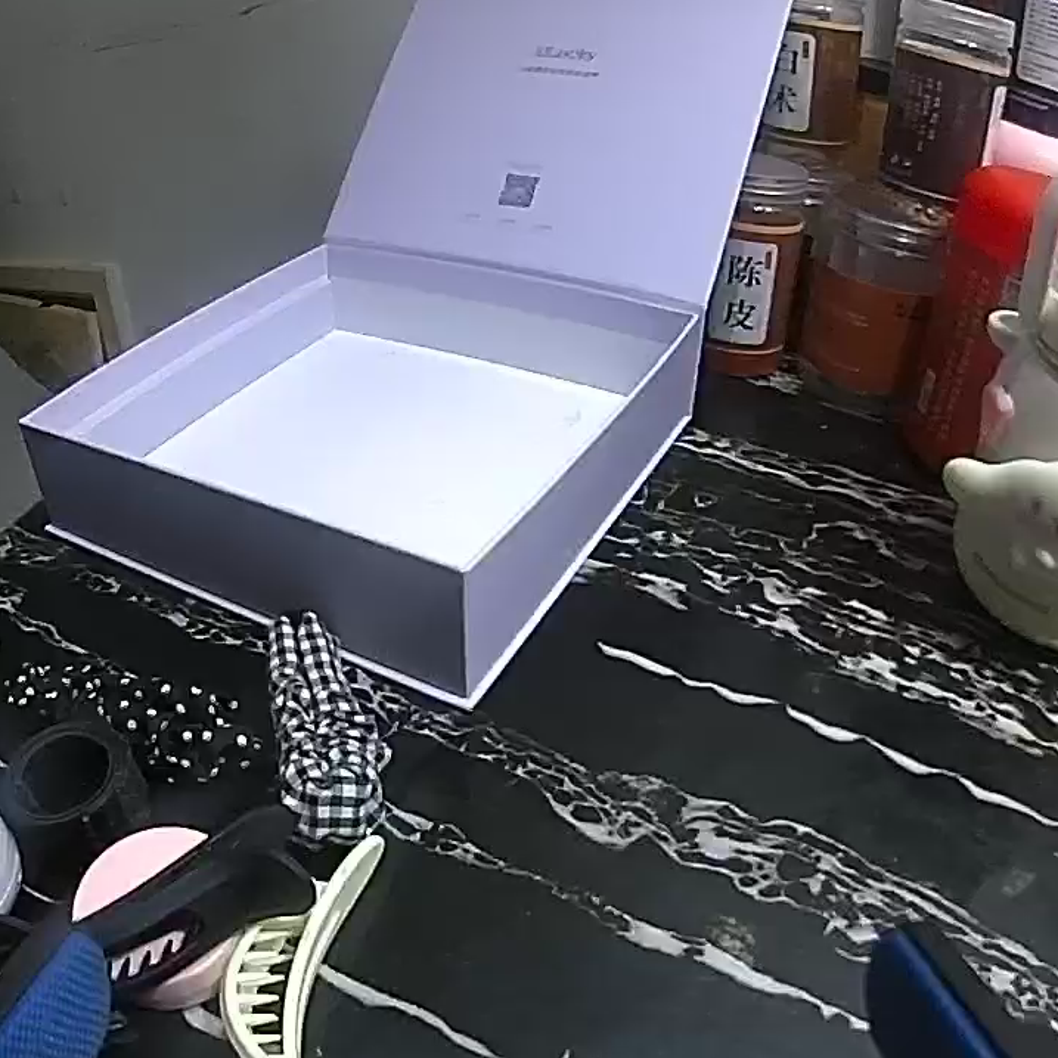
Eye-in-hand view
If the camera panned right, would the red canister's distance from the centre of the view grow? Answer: no
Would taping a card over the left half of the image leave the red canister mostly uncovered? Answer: yes
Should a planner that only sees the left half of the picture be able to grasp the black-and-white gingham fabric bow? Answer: yes
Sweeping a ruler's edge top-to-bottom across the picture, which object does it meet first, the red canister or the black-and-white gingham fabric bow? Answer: the red canister
